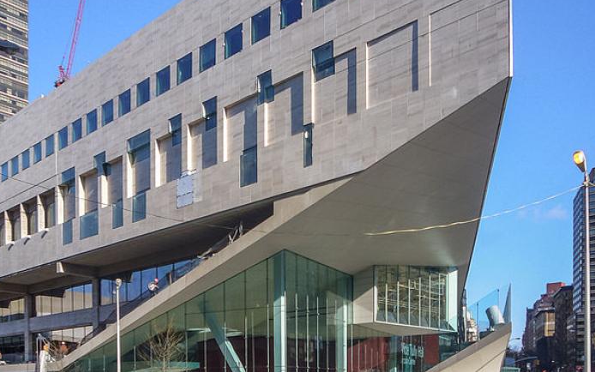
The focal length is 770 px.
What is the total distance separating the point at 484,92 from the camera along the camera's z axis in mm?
23853

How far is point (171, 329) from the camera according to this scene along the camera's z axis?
36174mm

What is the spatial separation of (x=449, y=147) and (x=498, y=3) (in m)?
5.46

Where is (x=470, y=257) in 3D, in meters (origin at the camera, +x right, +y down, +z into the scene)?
(10.02, 4.15, 44.54)

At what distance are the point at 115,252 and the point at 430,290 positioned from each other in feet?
58.8

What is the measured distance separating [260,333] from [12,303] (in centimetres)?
3391

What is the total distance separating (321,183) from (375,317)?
12858 millimetres

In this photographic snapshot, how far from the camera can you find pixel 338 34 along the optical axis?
29.3 meters

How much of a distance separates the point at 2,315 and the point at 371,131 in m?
45.5

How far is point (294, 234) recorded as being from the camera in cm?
3141

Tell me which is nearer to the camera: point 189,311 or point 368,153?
point 368,153

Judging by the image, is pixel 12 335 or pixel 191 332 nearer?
pixel 191 332

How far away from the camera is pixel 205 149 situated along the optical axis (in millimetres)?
35297

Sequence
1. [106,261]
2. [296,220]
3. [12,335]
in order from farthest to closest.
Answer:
[12,335], [106,261], [296,220]

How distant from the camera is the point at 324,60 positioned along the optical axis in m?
29.9

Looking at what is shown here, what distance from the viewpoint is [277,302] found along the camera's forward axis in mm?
33393

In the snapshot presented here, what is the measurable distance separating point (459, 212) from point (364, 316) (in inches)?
348

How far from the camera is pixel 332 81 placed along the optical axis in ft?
97.2

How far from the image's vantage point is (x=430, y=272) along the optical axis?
43.9 m

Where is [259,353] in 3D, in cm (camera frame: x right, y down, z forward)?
(-169, 742, 3418)

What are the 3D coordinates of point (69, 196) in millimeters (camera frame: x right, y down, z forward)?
(-13605, 637, 46026)

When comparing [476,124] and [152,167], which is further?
[152,167]

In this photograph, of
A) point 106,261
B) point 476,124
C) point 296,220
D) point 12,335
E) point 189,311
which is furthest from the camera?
point 12,335
